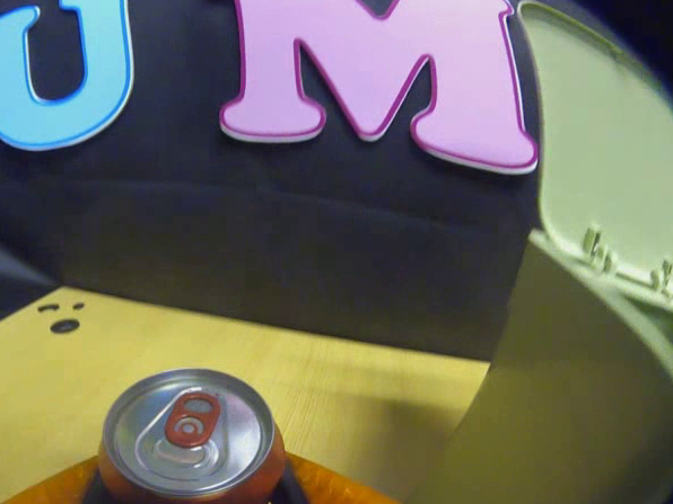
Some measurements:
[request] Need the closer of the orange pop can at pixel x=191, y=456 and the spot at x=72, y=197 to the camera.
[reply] The orange pop can at pixel x=191, y=456.
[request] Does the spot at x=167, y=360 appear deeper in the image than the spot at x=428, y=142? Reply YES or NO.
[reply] YES.
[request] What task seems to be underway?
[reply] Moving a drink can, possibly to a bin
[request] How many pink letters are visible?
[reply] There is one pink letter.
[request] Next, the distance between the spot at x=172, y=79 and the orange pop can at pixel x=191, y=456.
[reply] About 429 millimetres.
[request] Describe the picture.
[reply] A gripper with orange fingers is at a drink can above a light wood surface, with a pale green lidded container to the right and large colored letters on a dark backdrop.
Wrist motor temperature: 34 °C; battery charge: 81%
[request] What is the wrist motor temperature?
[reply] 34 °C
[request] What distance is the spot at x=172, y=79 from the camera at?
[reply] About 354 millimetres.
